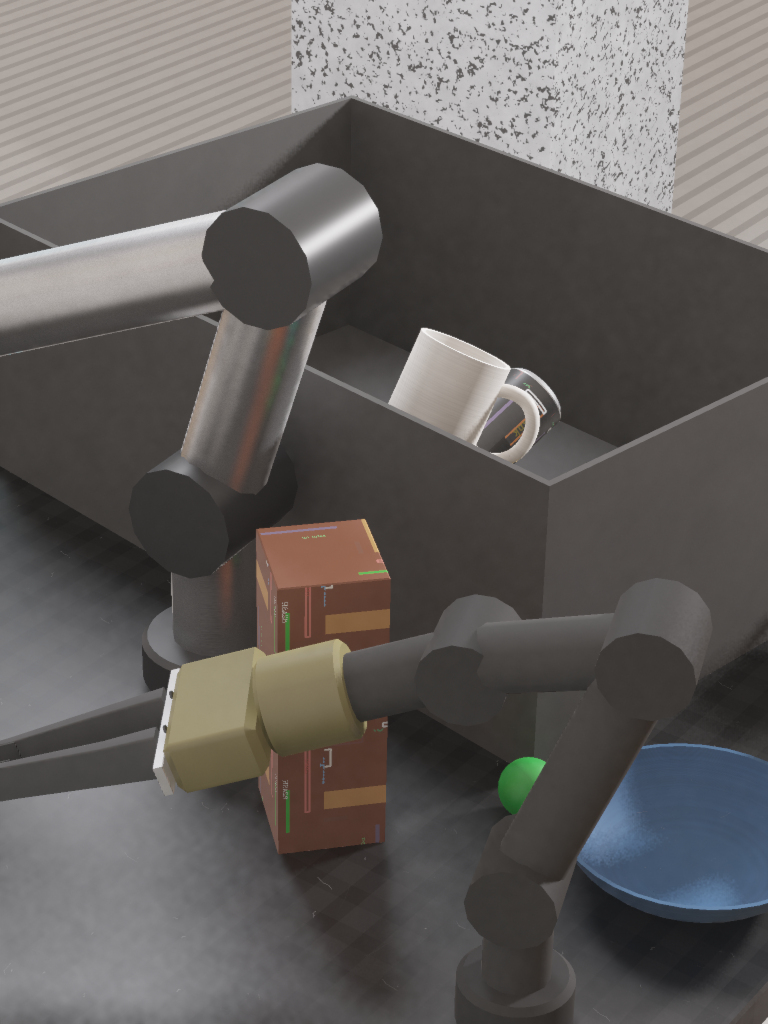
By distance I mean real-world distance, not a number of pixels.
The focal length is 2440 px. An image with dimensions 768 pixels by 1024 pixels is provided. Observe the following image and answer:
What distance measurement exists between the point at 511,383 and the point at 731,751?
350mm

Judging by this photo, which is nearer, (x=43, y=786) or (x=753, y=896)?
(x=43, y=786)

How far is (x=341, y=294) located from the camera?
220.7 cm

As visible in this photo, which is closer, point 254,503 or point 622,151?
point 254,503

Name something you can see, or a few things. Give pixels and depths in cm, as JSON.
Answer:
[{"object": "mug", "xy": [460, 390], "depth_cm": 168.5}]

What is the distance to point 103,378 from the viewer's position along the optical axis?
183.3cm

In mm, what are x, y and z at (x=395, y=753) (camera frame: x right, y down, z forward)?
(8, 163, 1640)

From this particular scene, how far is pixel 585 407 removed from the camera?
2.039m

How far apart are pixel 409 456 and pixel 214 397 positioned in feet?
0.441

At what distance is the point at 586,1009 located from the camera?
1417 millimetres

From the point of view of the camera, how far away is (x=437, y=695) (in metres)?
1.357

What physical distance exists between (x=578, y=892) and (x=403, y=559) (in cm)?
26.5

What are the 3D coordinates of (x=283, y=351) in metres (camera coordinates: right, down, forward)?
(-0.064, -0.102, 1.542)

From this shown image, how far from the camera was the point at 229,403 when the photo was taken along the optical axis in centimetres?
156.8

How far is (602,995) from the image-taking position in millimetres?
1428

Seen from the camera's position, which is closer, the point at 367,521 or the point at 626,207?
the point at 367,521

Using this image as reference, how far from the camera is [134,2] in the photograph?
604.6 cm

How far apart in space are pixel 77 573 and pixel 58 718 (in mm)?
195
